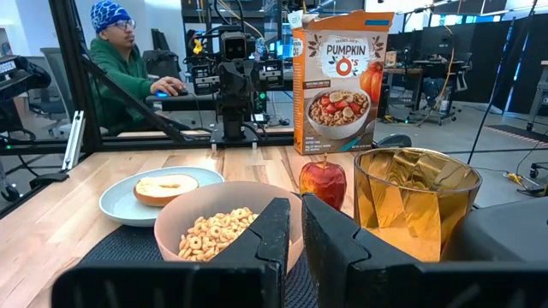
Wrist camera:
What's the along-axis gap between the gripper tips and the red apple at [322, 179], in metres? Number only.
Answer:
0.254
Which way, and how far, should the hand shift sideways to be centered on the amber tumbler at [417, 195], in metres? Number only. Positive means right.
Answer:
+0.086
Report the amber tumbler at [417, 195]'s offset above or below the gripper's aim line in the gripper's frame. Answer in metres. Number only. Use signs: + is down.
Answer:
+0.033
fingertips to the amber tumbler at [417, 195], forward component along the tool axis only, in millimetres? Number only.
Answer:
66
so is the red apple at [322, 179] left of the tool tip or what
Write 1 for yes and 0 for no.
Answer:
0
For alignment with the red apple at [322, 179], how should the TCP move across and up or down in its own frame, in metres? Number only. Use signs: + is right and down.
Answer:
[+0.059, +0.111]
